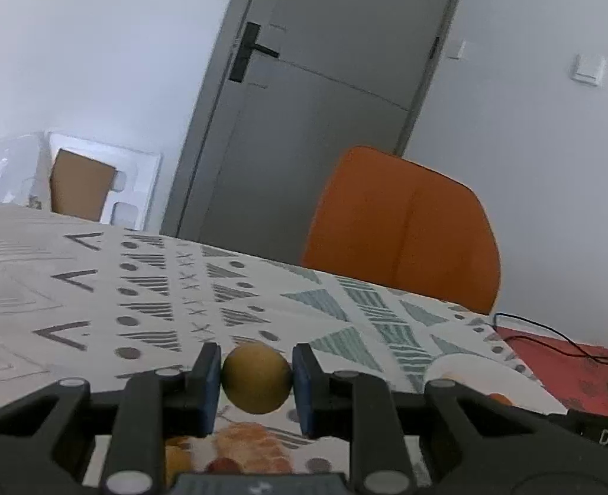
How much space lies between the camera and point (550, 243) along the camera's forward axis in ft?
3.515

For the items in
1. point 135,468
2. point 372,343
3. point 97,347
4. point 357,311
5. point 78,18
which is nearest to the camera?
point 135,468

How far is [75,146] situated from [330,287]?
134.5cm

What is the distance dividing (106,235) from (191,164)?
1243 mm

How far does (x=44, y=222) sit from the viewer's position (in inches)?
16.82

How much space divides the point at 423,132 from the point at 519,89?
1.760 feet

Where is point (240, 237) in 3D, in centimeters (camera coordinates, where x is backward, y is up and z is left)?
(-181.4, 4.1, 26.3)

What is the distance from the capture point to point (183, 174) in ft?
5.406

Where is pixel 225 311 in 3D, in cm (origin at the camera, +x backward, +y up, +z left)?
(-40.4, -6.0, 7.3)

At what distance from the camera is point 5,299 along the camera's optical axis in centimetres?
28.8

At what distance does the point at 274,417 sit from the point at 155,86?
1.482m

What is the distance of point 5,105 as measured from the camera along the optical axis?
1333mm

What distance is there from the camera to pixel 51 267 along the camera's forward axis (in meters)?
0.356

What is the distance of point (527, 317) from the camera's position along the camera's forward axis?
1092 mm

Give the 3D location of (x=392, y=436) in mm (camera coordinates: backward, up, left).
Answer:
(-75, -35, -17)

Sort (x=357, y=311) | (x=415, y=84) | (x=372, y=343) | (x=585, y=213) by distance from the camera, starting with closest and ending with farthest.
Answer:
(x=372, y=343)
(x=357, y=311)
(x=585, y=213)
(x=415, y=84)

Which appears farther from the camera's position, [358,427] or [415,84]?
[415,84]

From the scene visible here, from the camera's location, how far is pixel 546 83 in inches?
45.06

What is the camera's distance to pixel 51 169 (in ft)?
4.722

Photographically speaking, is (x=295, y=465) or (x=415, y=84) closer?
(x=295, y=465)

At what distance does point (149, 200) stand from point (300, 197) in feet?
2.015

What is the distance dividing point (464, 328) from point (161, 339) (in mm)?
423
